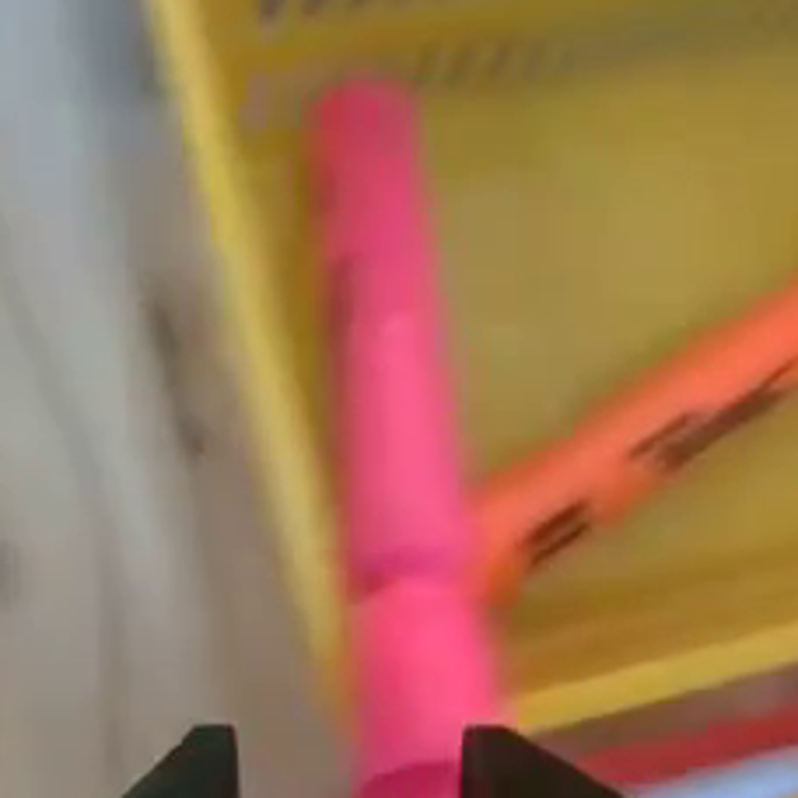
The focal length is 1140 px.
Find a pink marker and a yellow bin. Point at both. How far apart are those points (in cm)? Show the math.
Pink marker: pixel (428, 691), depth ≈ 13.4 cm
Yellow bin: pixel (701, 92), depth ≈ 20.5 cm
Offset in the image plane ≈ 11.8 cm
Depth offset = 20.5 - 13.4 = 7.1 cm
Distance = √(offset in the image plane² + depth offset²) = √(11.8² + 7.1²) = 13.8 cm
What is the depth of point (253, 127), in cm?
19.2
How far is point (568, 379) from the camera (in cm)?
20.0
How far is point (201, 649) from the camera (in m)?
0.193
